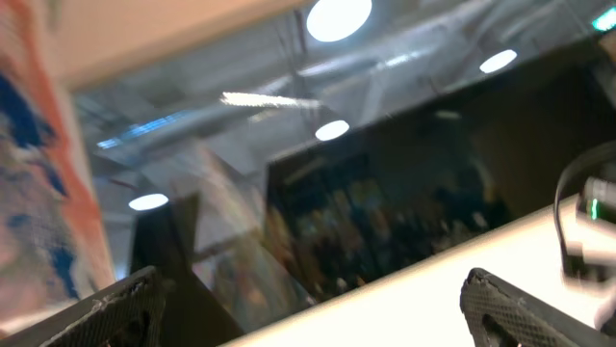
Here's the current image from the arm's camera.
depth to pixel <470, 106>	95.0 cm
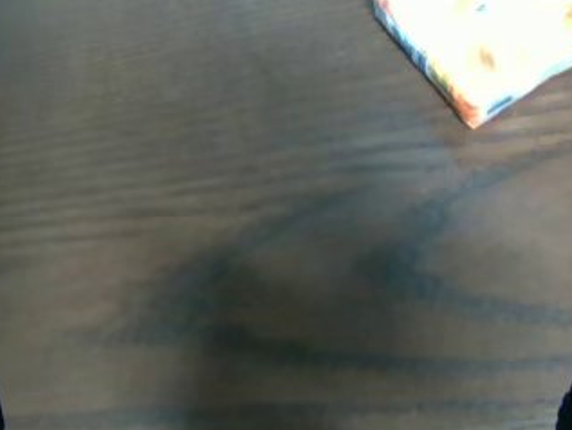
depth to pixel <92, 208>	25.7 cm
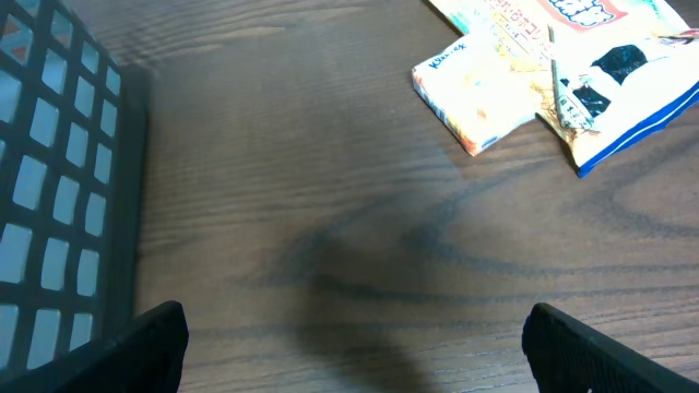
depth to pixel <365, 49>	29.2 cm
